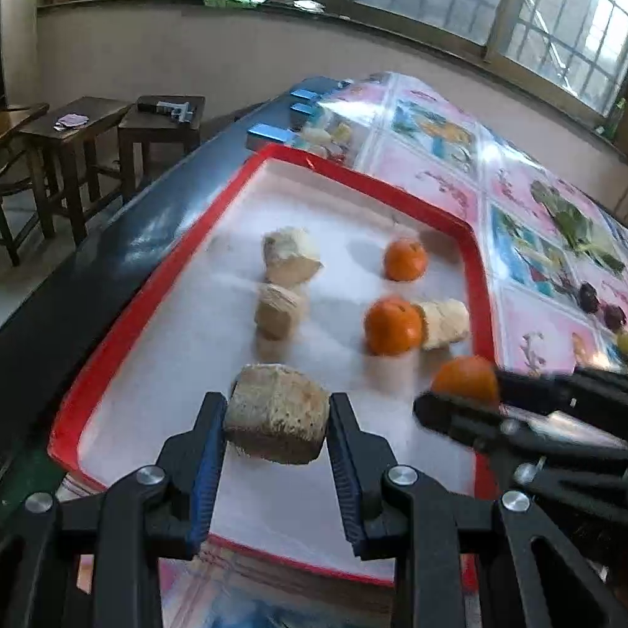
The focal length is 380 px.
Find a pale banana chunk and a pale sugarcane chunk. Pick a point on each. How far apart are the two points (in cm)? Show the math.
Pale banana chunk: pixel (444, 319), depth: about 22.7 cm
Pale sugarcane chunk: pixel (278, 409), depth: about 10.2 cm
Gap across the image: about 10.7 cm
Depth gap = 22.7 - 10.2 = 12.5 cm
Distance = sqrt(gap across the image^2 + depth gap^2) = sqrt(10.7^2 + 12.5^2) = 16.5 cm
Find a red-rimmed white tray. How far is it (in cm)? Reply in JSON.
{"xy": [182, 339], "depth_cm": 20.9}
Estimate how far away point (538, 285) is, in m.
0.327
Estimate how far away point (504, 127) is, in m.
1.118
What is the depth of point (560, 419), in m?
0.220
